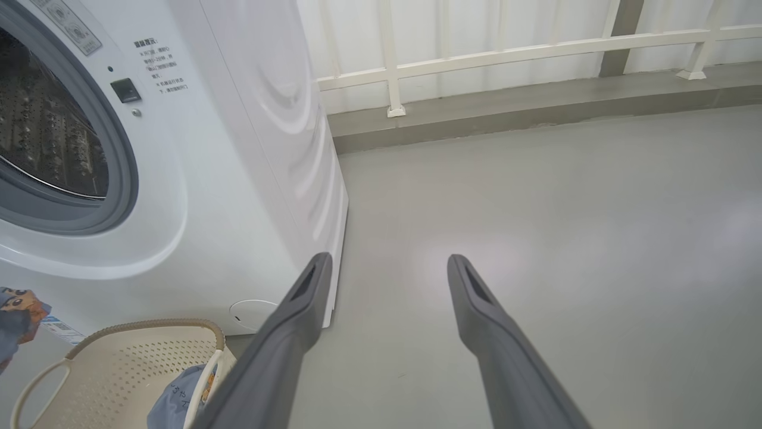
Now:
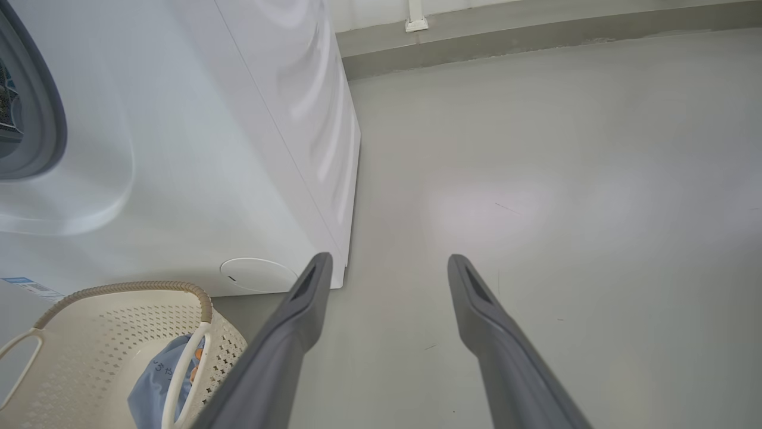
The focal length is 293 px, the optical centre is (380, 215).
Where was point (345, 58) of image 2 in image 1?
[337, 138]
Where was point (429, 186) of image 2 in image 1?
[403, 244]
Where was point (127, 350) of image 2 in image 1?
[136, 384]
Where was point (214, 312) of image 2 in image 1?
[225, 346]
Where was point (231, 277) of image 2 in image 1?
[237, 318]
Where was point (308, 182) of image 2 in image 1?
[304, 241]
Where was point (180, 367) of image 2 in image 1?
[199, 382]
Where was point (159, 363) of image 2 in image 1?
[176, 387]
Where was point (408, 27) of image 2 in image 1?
[389, 114]
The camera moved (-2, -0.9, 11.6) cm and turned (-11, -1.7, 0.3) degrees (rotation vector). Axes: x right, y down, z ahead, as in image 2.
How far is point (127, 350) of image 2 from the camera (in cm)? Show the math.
In image 1: (136, 384)
Lens distortion: too large to triangulate
Estimated depth ≈ 43.1 cm
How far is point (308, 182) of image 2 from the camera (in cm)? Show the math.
In image 1: (304, 241)
Lens distortion: small
Without the rotation = (304, 241) rotated by (11, 1.7, -0.3) degrees = (313, 185)
Parallax in x = 313 − 308 = 5 px, too small to triangulate
Estimated depth ≈ 32.8 cm
